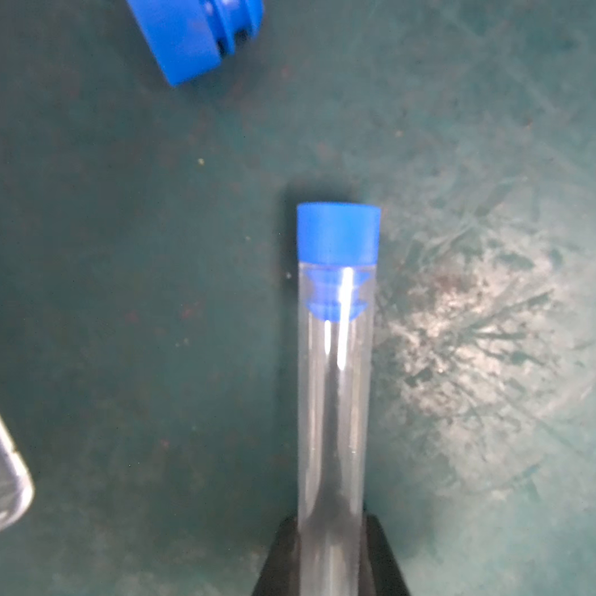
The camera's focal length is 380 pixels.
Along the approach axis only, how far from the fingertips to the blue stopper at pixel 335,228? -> About 0.9 centimetres
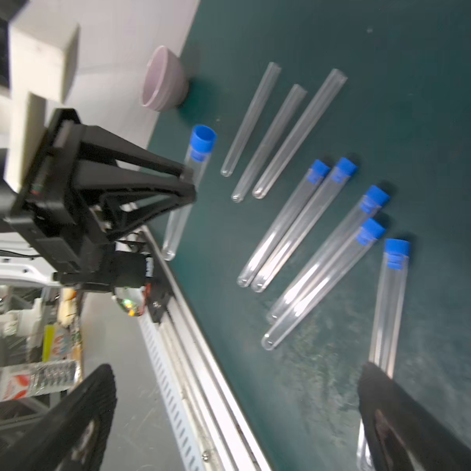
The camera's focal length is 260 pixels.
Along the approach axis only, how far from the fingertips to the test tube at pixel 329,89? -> About 25.2 centimetres
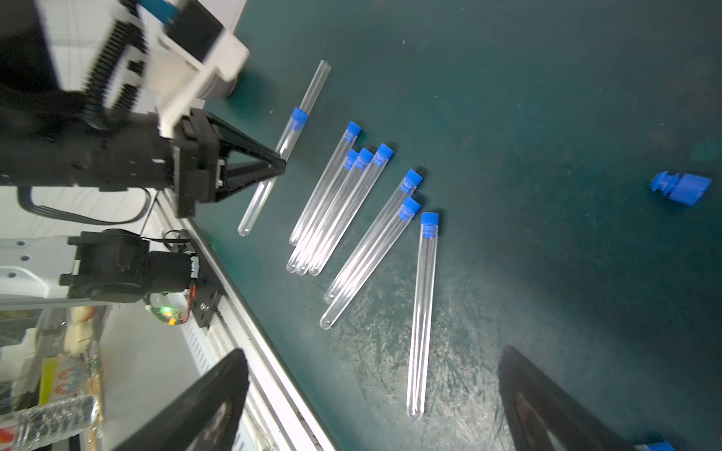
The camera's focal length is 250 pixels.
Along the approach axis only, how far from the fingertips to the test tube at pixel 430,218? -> About 14.0 centimetres
